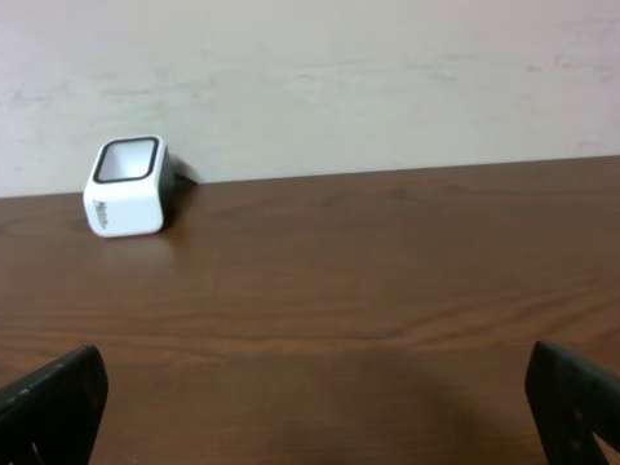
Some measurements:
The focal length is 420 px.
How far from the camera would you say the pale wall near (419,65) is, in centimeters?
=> The camera is 55.0 cm from the pale wall near (419,65).
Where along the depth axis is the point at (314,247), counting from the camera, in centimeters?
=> 45.6 cm, roughly.
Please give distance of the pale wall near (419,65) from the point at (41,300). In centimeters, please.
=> Somewhere around 51.9 cm.
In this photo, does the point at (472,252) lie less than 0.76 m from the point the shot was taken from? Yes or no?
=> yes
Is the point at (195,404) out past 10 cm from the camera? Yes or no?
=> yes
